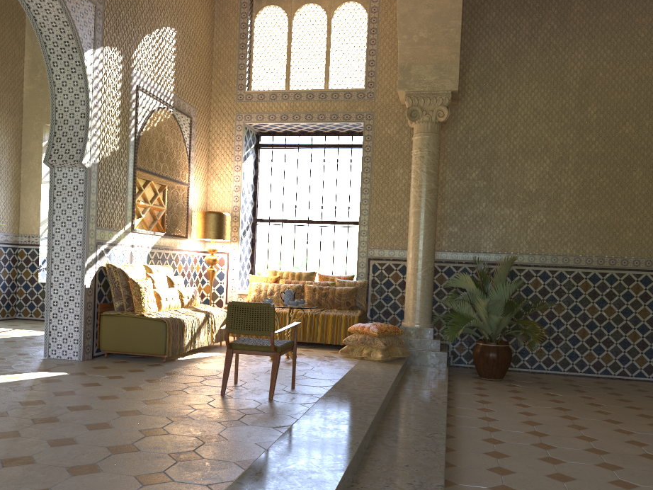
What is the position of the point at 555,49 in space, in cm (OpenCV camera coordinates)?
(480, -409, 1356)

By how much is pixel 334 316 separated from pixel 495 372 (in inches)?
132

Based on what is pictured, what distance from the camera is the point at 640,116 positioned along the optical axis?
13.2 metres

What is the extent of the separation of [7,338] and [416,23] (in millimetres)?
10095

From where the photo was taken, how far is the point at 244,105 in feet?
48.7

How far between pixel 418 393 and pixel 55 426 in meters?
5.45

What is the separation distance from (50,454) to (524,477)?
4.56 m

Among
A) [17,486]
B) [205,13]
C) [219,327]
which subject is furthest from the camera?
[205,13]

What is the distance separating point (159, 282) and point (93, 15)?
4.55m

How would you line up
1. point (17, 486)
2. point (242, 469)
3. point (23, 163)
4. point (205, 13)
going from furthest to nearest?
point (23, 163), point (205, 13), point (242, 469), point (17, 486)

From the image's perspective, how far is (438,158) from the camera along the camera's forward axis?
13186 mm

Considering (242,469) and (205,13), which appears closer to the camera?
(242,469)

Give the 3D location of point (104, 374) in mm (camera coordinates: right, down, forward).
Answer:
(-3193, 1867, 8852)

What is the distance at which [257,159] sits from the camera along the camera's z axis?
15.7 metres

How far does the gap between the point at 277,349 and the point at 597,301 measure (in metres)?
8.13

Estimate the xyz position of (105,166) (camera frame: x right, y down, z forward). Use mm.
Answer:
(-3717, -1309, 10554)

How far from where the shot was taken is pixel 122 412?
22.1ft

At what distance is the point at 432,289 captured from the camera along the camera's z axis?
516 inches

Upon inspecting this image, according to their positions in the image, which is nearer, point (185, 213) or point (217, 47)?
point (185, 213)

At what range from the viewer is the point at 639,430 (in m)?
8.64

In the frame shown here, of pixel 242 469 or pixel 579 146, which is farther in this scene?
pixel 579 146

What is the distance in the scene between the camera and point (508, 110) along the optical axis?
13681 millimetres

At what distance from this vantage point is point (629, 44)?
43.6 ft
